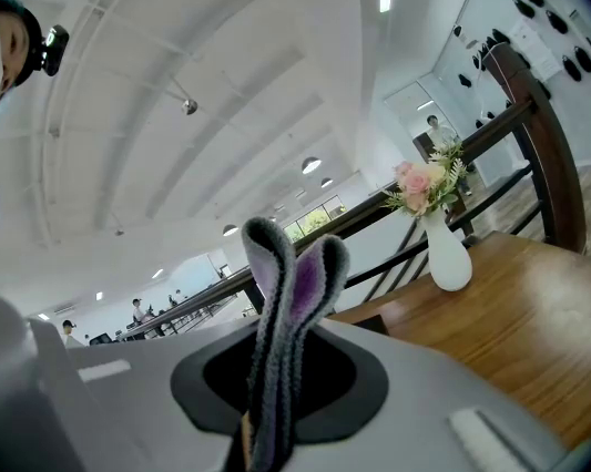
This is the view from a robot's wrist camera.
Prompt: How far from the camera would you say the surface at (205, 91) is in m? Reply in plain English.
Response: Approximately 2.28 m.

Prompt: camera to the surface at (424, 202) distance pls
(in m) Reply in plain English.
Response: It's roughly 0.32 m from the lens.

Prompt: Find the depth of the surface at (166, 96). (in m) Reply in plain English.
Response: Estimated at 1.89 m.

